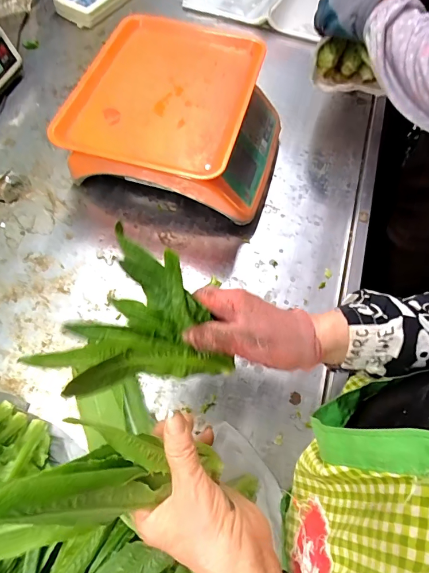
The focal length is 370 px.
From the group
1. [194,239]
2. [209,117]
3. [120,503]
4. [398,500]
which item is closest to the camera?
[398,500]

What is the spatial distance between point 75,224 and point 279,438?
1.350 ft

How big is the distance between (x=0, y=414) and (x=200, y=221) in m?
0.359

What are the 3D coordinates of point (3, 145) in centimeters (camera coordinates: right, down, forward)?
(-34.8, -23.2, 61.8)

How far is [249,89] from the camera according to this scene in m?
0.529

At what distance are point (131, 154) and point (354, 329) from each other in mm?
331

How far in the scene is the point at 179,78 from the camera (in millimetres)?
536

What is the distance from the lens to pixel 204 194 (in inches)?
20.42

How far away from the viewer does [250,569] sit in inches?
9.69

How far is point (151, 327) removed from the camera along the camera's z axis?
0.358 metres

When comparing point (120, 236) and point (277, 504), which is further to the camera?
point (277, 504)

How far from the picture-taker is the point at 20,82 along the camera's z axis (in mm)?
687

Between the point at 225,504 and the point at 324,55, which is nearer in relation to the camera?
the point at 225,504

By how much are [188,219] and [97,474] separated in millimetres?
401

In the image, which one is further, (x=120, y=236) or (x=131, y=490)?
(x=120, y=236)

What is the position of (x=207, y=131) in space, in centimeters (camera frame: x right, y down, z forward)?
(-0.9, -20.7, 50.1)

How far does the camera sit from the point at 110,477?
0.252m

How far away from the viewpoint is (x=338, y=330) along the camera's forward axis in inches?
12.99

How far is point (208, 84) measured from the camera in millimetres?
531

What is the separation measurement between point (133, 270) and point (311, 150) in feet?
1.441

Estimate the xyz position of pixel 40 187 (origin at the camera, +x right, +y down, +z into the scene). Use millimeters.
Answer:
(-272, -155, 585)

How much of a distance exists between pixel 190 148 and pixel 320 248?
0.238m

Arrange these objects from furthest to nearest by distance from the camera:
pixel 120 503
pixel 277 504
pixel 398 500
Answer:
1. pixel 277 504
2. pixel 120 503
3. pixel 398 500
